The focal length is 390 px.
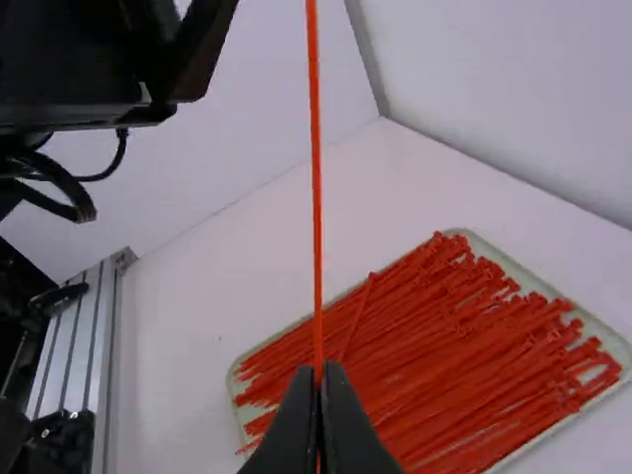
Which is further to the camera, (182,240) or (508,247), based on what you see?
(182,240)

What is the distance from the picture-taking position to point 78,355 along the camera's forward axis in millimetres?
599

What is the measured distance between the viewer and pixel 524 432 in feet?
1.078

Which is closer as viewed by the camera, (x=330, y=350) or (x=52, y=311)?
(x=330, y=350)

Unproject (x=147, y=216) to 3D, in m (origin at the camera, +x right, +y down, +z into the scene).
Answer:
(-0.341, -0.041, 0.791)

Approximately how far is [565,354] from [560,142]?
28.6 centimetres

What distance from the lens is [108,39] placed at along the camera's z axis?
5.34 inches

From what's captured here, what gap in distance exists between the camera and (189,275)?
2.320 ft

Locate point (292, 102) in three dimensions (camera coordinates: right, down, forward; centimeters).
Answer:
(-4.9, -27.4, 79.7)

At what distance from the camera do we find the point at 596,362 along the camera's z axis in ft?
1.156

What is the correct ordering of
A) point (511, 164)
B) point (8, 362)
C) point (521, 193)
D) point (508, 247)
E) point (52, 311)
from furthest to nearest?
point (8, 362), point (52, 311), point (511, 164), point (521, 193), point (508, 247)

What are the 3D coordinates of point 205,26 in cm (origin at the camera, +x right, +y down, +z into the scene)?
(-3.7, -7.1, 13.2)

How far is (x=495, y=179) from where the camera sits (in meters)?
0.597

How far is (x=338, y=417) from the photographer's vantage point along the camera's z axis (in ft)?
0.216

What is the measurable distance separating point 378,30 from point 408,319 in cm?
58.6

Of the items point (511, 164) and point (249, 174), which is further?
point (249, 174)

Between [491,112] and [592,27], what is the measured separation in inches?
7.78

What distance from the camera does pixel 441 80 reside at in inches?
26.28

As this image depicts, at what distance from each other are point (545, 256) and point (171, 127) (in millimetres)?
647

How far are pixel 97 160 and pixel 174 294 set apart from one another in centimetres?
28.2

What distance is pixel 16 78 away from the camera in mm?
107

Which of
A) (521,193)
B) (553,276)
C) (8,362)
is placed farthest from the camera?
(8,362)

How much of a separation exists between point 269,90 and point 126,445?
63.6 centimetres
